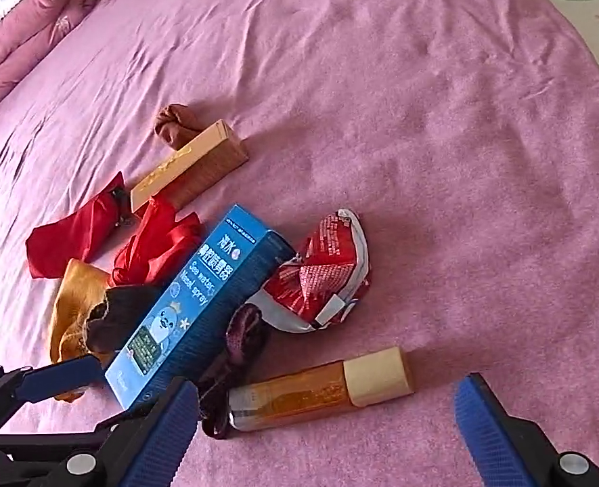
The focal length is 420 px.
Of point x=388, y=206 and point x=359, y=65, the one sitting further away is point x=359, y=65.
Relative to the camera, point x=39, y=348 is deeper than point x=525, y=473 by 37.1 cm.
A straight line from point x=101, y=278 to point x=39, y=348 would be 18.5 cm long.
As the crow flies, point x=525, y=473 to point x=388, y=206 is 25.1 cm.
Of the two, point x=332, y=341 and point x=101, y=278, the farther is point x=101, y=278.
